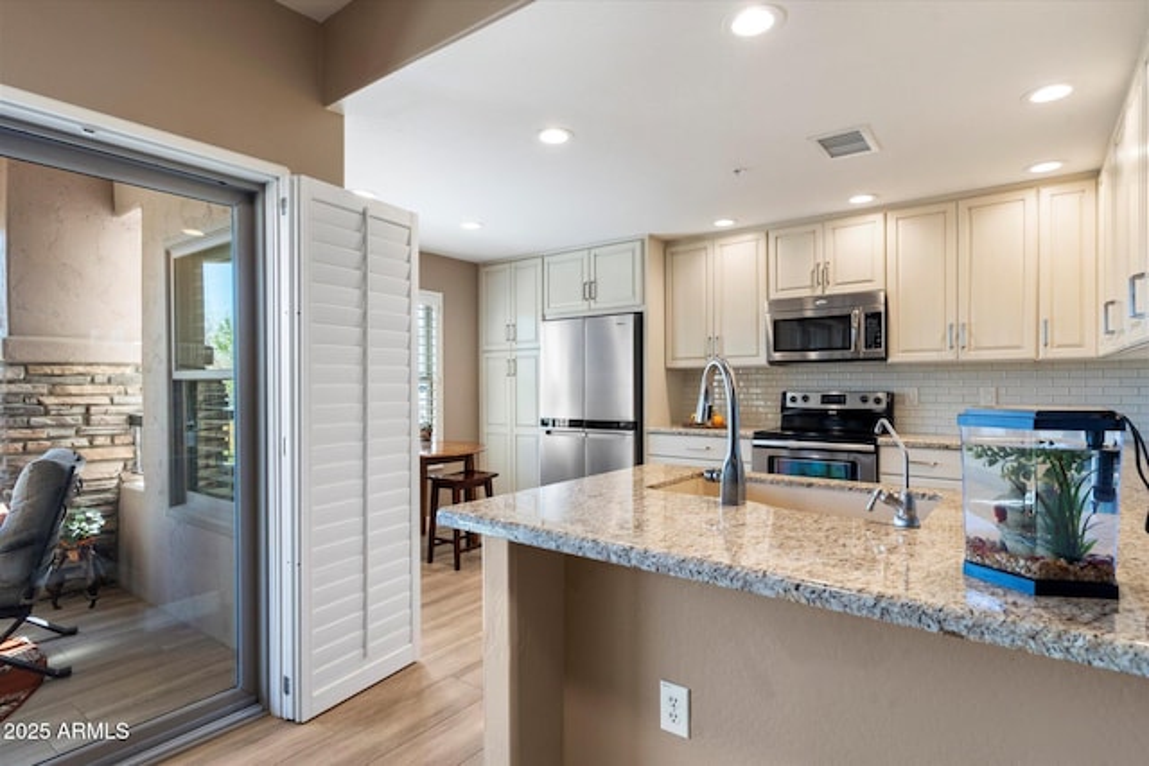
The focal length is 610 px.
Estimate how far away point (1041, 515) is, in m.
0.84
